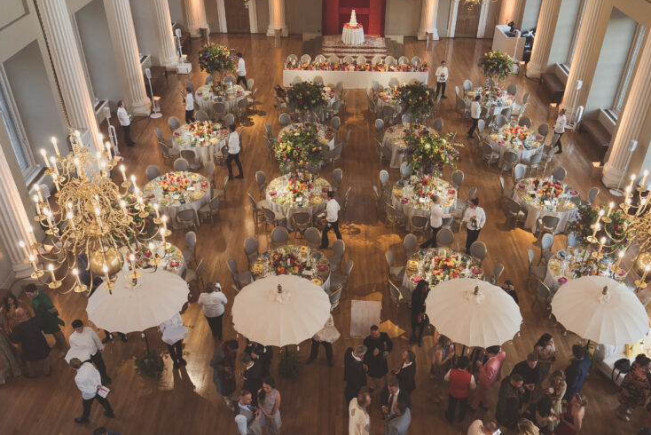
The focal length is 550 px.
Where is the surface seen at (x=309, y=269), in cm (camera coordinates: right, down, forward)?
(-27, 88, 943)

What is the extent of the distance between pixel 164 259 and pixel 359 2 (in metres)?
15.7

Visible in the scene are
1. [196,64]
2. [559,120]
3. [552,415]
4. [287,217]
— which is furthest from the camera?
[196,64]

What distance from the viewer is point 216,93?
619 inches

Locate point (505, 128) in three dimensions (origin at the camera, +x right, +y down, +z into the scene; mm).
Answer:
(4621, -2293, 13879)

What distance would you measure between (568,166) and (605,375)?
7071 mm

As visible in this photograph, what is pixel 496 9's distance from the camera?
2225 centimetres

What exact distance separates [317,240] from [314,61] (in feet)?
31.9

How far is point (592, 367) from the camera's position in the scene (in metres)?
8.64

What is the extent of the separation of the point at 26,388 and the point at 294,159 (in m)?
5.93

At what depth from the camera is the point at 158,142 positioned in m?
14.7

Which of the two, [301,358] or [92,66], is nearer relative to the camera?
[301,358]

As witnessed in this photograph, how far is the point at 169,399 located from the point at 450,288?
4.46 m

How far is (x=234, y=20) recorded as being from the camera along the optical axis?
22.8m

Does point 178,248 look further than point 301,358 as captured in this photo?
Yes

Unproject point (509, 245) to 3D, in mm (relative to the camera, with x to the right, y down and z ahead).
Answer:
(3860, 584, 11345)

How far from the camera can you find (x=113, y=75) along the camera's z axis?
15.7 m

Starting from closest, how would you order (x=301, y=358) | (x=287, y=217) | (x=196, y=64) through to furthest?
(x=301, y=358) < (x=287, y=217) < (x=196, y=64)

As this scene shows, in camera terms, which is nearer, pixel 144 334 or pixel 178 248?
pixel 144 334

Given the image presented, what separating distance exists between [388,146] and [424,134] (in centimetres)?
114

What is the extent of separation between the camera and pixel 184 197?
448 inches

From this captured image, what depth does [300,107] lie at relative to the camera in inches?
547

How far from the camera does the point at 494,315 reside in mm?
7120
